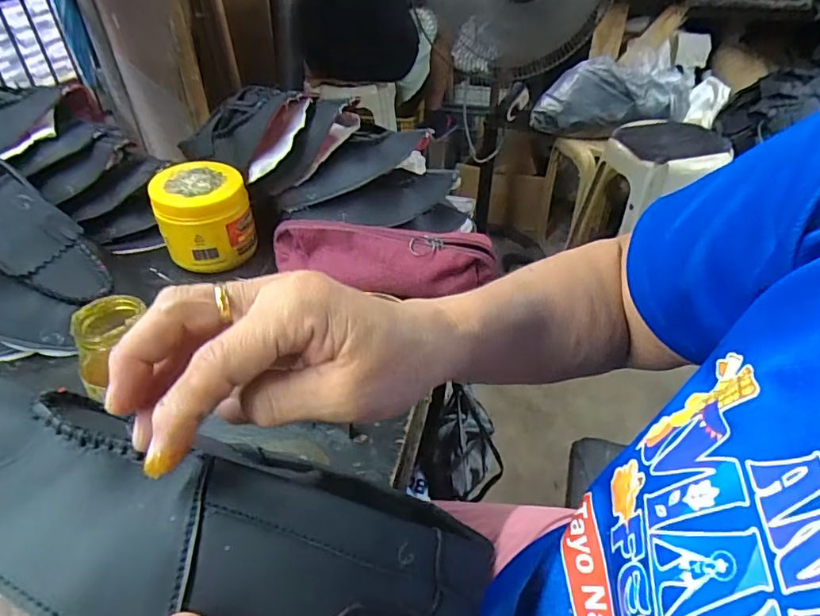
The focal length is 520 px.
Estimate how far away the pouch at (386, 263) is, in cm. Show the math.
Opposite edges: (273, 251), (500, 270)
Physical size ≈ 23.1 cm
Size in the image = √((500 - 273)² + (270 - 251)²) = 228 px
Depth = focal length × physical size / size in the image = 520 × 23.1 / 228 = 52.7 cm
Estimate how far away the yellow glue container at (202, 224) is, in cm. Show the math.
Opposite edges: (187, 161), (216, 273)
Physical size ≈ 12.6 cm
Size in the image = √((216 - 187)² + (273 - 161)²) = 116 px
Depth = focal length × physical size / size in the image = 520 × 12.6 / 116 = 56.5 cm
